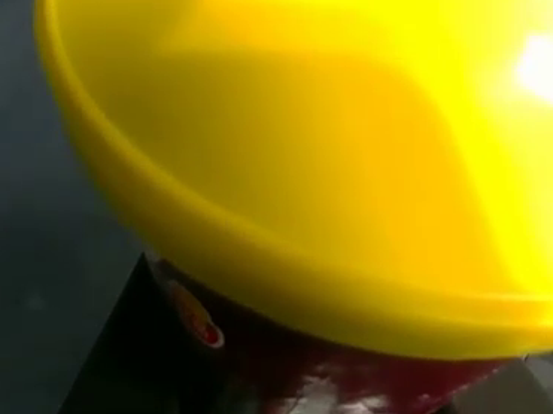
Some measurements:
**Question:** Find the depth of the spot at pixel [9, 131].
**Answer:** 10.5in

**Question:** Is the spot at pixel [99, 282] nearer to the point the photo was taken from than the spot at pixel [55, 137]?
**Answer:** yes

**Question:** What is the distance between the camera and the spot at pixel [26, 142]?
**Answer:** 10.5in

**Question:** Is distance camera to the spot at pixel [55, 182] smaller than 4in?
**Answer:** no

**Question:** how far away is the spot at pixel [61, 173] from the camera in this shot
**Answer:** 10.3in

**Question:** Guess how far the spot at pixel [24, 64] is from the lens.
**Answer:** 11.6in

